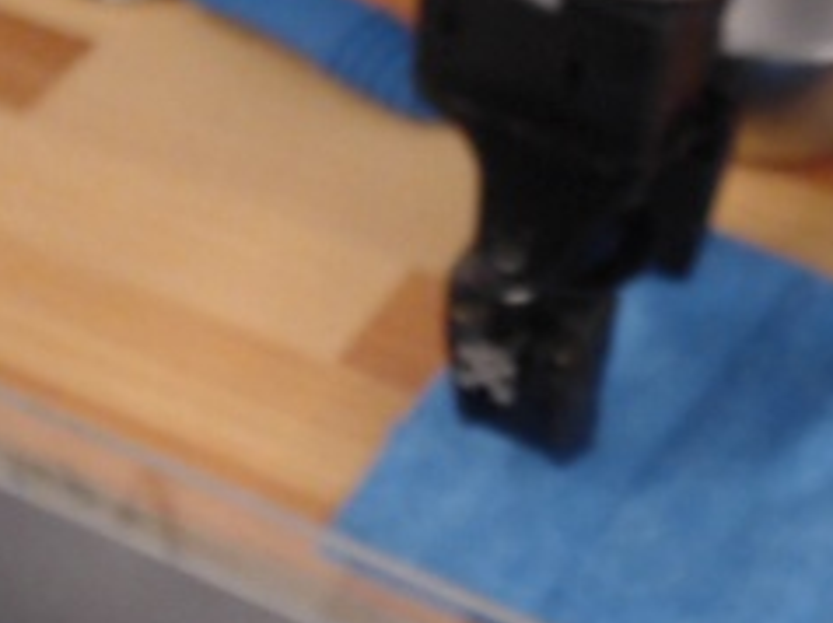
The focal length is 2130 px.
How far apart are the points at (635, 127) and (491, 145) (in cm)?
2.6
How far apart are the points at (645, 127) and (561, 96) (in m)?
0.016
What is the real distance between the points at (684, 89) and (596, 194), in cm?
2.7
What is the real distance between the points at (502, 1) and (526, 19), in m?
0.005
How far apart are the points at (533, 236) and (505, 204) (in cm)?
0.9
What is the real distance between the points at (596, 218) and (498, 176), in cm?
1.9
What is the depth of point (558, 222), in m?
0.366
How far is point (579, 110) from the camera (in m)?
0.376
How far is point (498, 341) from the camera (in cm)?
36.9
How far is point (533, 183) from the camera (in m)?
0.372
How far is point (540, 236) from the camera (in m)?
0.363
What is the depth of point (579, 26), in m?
0.364
